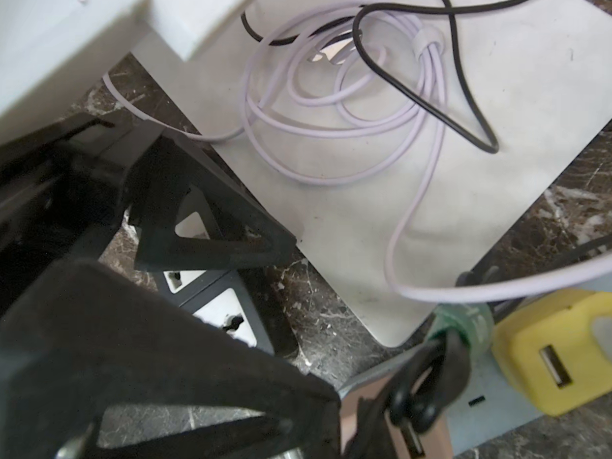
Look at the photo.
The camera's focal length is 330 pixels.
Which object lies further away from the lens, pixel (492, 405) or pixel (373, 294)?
pixel (373, 294)
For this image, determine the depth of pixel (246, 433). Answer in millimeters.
95 millimeters
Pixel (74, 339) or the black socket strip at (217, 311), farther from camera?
the black socket strip at (217, 311)
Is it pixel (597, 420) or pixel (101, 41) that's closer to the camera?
pixel (101, 41)
